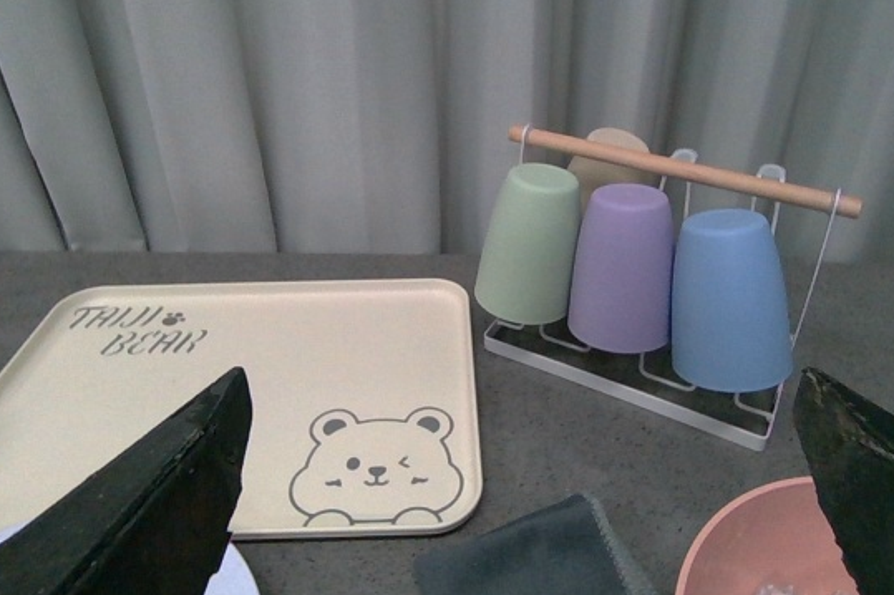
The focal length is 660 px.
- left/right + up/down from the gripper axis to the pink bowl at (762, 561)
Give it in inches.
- The gripper should go 5.7 inches right and 9.2 inches down.
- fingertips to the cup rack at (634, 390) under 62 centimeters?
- Yes.
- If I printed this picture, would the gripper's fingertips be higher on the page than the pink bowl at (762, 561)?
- Yes.
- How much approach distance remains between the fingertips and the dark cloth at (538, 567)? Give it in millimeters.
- About 154 millimeters.
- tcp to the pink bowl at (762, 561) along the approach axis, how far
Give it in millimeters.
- Still 127 millimeters.
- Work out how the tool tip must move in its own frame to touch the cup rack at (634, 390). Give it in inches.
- The fingertips will meet the cup rack at (634, 390) after a gripper-frame move of 5.0 inches right, 11.2 inches down and 11.8 inches forward.
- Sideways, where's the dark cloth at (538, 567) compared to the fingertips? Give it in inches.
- I'd say 1.5 inches right.
